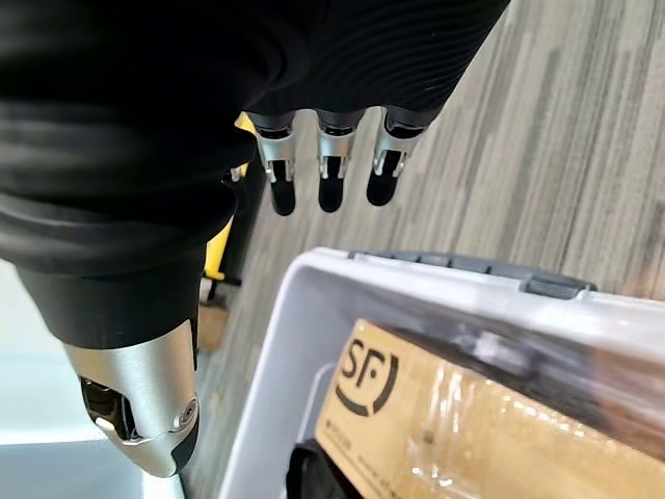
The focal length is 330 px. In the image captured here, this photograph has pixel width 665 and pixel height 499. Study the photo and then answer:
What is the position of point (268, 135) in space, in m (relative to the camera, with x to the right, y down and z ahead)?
(-0.021, -0.058, 0.145)

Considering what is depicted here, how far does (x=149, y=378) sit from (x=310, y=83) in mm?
78

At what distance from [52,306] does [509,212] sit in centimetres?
61.0

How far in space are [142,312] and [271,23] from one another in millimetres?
55

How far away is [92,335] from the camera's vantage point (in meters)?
0.06

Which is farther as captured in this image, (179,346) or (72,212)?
(179,346)

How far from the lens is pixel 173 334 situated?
0.07 m

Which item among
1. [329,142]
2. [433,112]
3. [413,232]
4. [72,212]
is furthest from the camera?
[413,232]

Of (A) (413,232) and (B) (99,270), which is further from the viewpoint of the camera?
(A) (413,232)

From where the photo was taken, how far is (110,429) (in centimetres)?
7.8

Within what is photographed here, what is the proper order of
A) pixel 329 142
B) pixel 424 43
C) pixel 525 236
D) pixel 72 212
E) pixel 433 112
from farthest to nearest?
1. pixel 525 236
2. pixel 329 142
3. pixel 433 112
4. pixel 424 43
5. pixel 72 212

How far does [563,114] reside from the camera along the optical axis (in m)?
0.50

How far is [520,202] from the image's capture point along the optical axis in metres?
0.53

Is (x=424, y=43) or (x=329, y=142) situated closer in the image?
(x=424, y=43)

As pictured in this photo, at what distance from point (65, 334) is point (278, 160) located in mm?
121

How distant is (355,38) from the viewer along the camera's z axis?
6.7cm

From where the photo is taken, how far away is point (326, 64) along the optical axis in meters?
0.07

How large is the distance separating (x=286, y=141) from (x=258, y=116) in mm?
30

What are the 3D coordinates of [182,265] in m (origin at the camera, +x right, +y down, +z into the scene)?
(-0.026, 0.000, 0.064)

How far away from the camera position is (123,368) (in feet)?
0.23

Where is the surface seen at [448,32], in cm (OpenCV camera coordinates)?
(2.7, -4.9, 6.8)

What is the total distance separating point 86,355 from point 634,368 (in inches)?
7.29

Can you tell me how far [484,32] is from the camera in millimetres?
72
